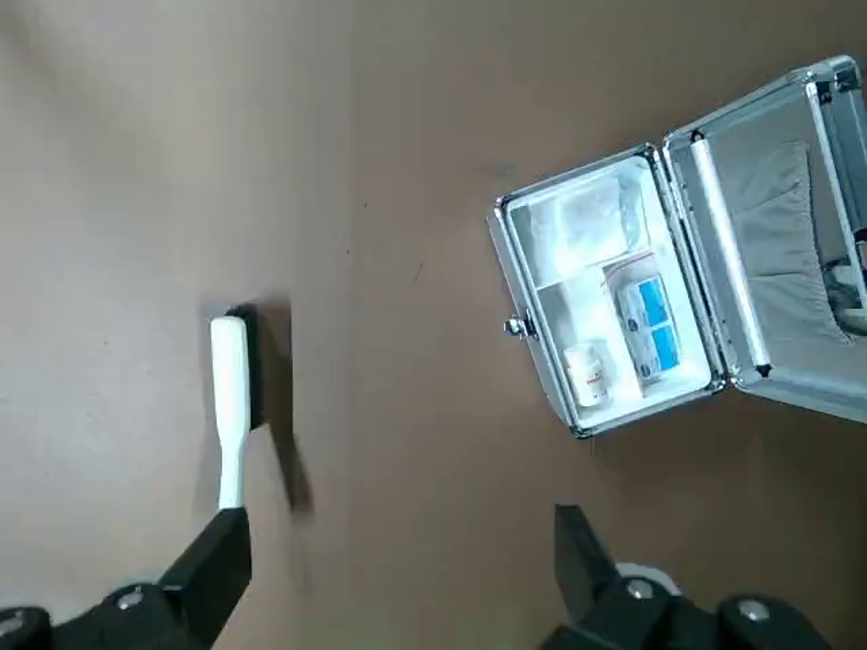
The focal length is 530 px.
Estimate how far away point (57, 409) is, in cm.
63.2
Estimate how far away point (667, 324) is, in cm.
53.0
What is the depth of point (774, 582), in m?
0.661
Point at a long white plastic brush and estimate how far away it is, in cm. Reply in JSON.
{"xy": [230, 359], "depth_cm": 58.2}
